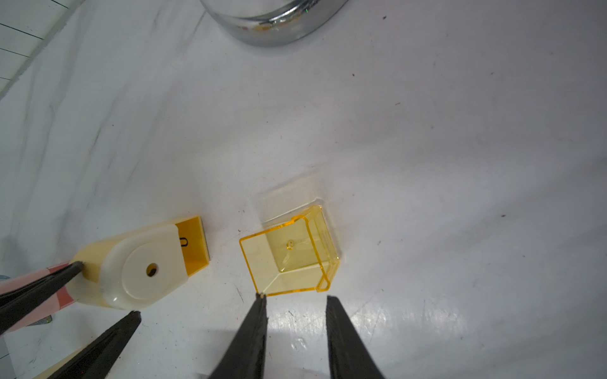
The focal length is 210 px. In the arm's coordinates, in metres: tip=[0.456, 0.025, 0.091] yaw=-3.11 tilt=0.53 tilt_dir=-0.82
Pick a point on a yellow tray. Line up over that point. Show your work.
Yellow tray: at (289, 259)
Where the gripper would land: (329, 257)
Offset right in the image ≈ -0.035 m
Offset up in the image ≈ -0.010 m
Image right, in the arm's axes = (cos(yaw), sin(yaw)) = (cos(-3.11), sin(-3.11)) = (-1.000, -0.032)
Image up, in the arm's axes = (-sin(yaw), cos(yaw)) = (0.032, -1.000)
Move = offset right × image right + offset up × image up = -0.035 × (-1.000, -0.032) + (-0.010) × (0.032, -1.000) = (0.035, 0.011) m
Goal = tip + move = (0.456, 0.025) + (0.035, 0.011) = (0.491, 0.036) m
Length of the move = √(0.035² + 0.011²) = 0.037 m
Already lined up (within 0.02 m)? 0.037 ≥ 0.02, so no
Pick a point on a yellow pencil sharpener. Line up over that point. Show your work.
Yellow pencil sharpener: at (144, 265)
Where the gripper would land: (329, 257)
Offset right in the image ≈ -0.114 m
Offset up in the image ≈ -0.002 m
Image right, in the arm's axes = (cos(yaw), sin(yaw)) = (cos(-3.11), sin(-3.11)) = (-1.000, -0.032)
Image up, in the arm's axes = (-sin(yaw), cos(yaw)) = (0.032, -1.000)
Move = offset right × image right + offset up × image up = -0.114 × (-1.000, -0.032) + (-0.002) × (0.032, -1.000) = (0.114, 0.006) m
Goal = tip + move = (0.456, 0.025) + (0.114, 0.006) = (0.570, 0.031) m
Length of the move = √(0.114² + 0.006²) = 0.114 m
Already lined up (within 0.02 m)? 0.114 ≥ 0.02, so no
